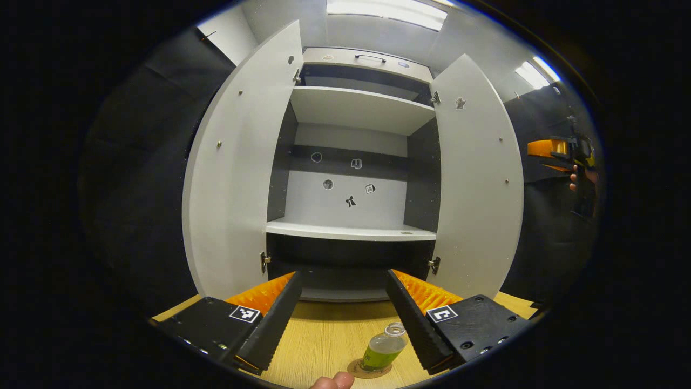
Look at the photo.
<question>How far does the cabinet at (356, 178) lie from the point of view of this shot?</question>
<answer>The camera is 27.4 in from the cabinet at (356, 178).</answer>
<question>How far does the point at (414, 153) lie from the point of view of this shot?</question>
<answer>The camera is 26.0 in from the point at (414, 153).</answer>
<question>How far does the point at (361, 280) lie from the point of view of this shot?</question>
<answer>The camera is 21.0 in from the point at (361, 280).</answer>
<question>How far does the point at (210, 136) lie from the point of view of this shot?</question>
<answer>The camera is 5.1 in from the point at (210, 136).</answer>
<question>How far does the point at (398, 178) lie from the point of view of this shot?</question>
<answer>The camera is 28.5 in from the point at (398, 178).</answer>
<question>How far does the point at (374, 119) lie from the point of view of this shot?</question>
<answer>The camera is 23.6 in from the point at (374, 119).</answer>
